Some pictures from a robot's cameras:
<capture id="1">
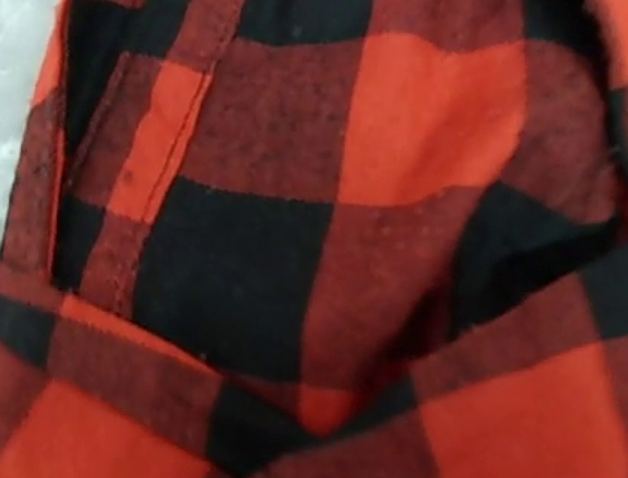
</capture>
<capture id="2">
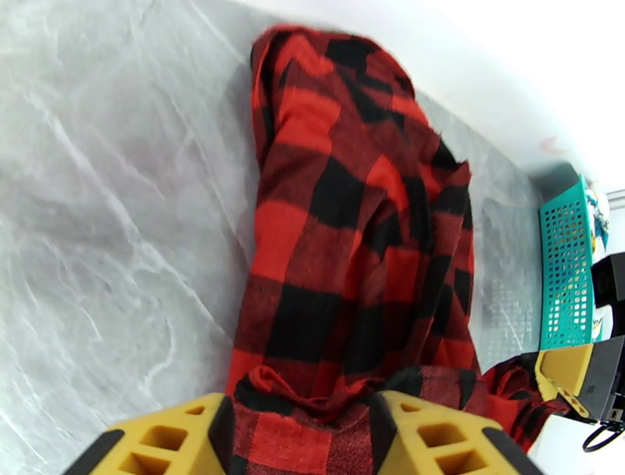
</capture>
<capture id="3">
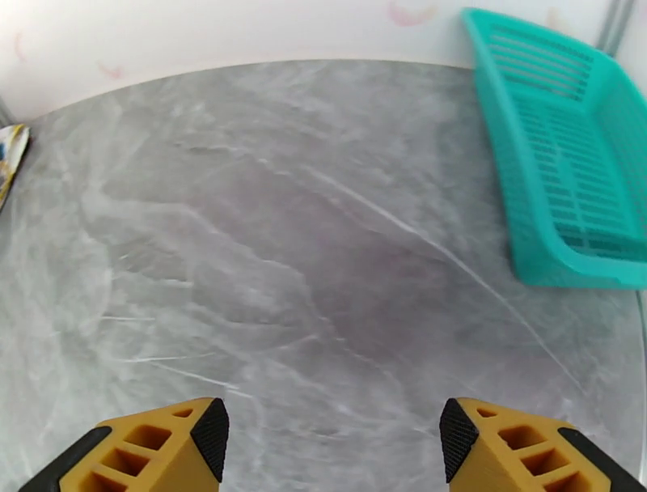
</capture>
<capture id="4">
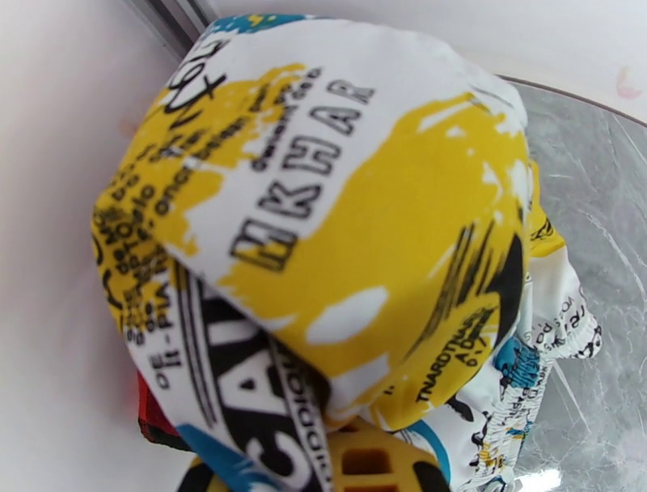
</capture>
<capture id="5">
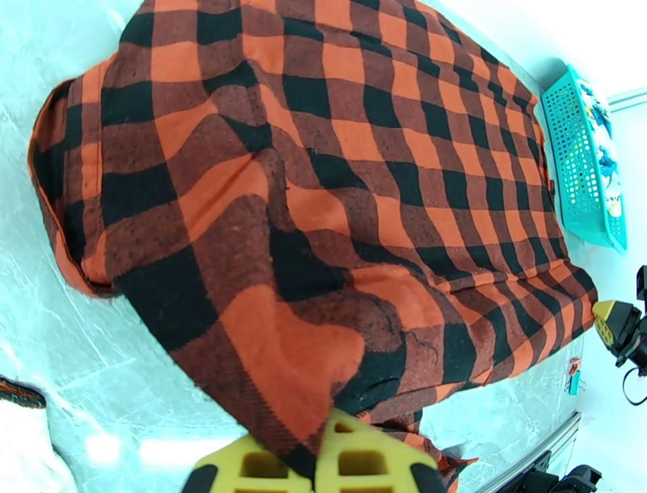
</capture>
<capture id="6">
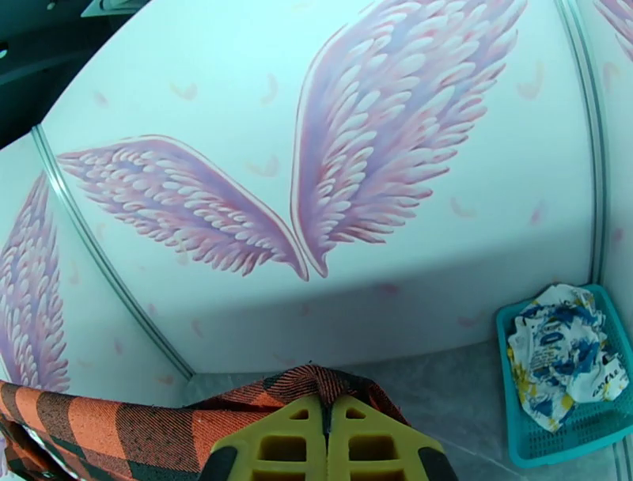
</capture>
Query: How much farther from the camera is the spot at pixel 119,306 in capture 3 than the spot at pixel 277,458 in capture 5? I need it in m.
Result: 0.196 meters
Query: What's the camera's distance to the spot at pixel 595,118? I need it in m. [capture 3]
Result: 0.344 meters
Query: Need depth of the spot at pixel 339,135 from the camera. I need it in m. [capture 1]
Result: 0.137 meters
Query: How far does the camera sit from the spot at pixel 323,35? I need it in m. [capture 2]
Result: 0.198 meters
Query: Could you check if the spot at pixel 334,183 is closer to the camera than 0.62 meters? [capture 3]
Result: Yes
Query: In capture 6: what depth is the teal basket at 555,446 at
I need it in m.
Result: 0.378 meters
